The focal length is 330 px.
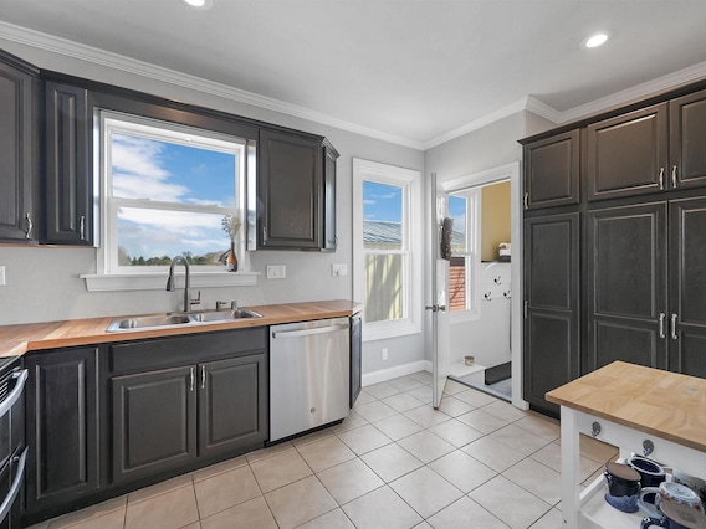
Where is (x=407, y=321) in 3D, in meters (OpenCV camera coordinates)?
(0.66, 0.69, 3.99)

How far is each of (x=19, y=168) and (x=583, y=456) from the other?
384cm

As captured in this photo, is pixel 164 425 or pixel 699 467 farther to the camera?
pixel 164 425

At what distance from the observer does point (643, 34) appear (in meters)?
2.01

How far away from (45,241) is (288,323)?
1.50 m

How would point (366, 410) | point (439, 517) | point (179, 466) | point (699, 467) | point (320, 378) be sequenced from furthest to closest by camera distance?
point (366, 410) → point (320, 378) → point (179, 466) → point (439, 517) → point (699, 467)

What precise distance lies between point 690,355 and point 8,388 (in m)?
3.62

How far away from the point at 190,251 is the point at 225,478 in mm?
1657

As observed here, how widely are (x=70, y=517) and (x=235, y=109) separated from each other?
9.55ft

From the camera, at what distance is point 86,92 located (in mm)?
2049

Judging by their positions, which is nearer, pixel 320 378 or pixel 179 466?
pixel 179 466

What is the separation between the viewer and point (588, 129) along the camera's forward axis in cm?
242

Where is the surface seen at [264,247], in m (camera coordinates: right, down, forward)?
(-0.71, -0.13, 2.66)

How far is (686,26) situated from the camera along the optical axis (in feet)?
6.35

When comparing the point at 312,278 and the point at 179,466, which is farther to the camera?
the point at 312,278

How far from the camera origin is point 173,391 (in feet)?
6.59

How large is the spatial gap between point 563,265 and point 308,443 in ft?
7.90

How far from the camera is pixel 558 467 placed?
2.08m

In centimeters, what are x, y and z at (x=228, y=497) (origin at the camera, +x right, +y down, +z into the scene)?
(-71, 133, 190)

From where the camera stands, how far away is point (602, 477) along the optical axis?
1348mm

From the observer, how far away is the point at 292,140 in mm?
2746

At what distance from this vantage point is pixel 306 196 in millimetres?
2813

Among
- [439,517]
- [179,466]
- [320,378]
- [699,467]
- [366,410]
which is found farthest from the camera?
[366,410]
